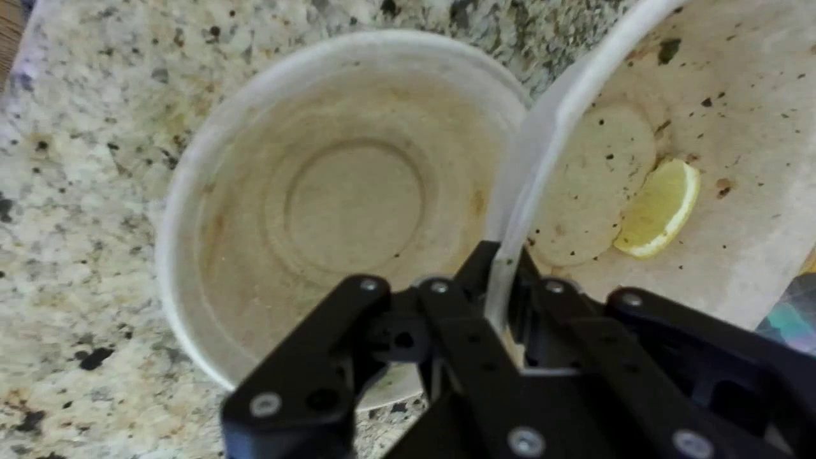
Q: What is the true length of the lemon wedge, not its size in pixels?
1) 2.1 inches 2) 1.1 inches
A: 1
